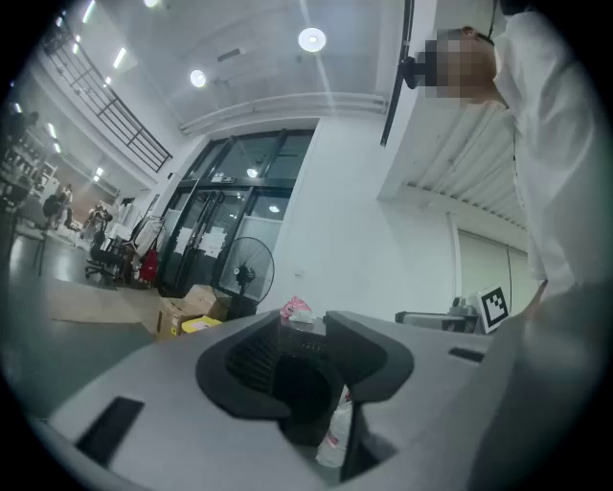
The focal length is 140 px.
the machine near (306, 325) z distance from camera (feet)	3
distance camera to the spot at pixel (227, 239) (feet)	8
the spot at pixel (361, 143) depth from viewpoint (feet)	7
